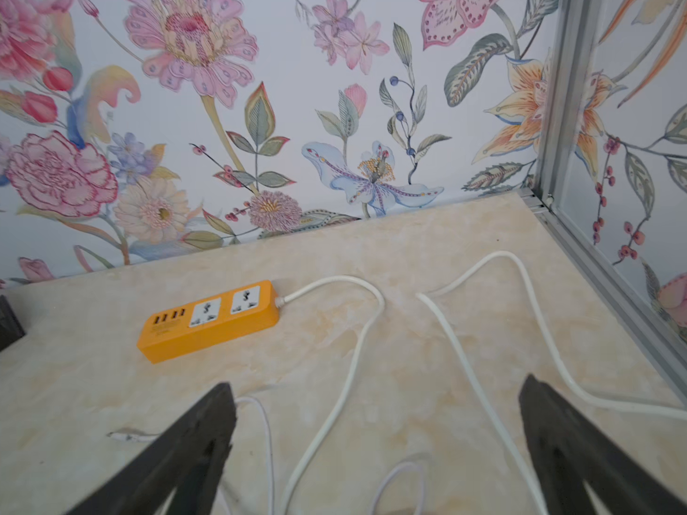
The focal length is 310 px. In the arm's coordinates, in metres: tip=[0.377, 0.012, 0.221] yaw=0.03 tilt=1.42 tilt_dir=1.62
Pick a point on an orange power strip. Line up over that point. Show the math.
Orange power strip: pixel (209, 321)
Going straight down, the gripper lands: below the picture
Error right in the picture ≈ -0.238 m
Error up in the picture ≈ 0.196 m
Picture right, in the arm's axes = (cos(yaw), sin(yaw)) = (cos(0.03), sin(0.03)) = (1.000, 0.030)
Picture up, in the arm's axes = (-sin(yaw), cos(yaw)) = (-0.030, 1.000)
Move = error right × picture right + error up × picture up = -0.238 × (1.000, 0.030) + 0.196 × (-0.030, 1.000) = (-0.244, 0.189) m
Target = tip + move = (0.377, 0.012) + (-0.244, 0.189) = (0.133, 0.201) m
Distance to move = √((-0.244)² + 0.189²) = 0.309 m
Already lined up (within 0.02 m)? 0.309 ≥ 0.02, so no
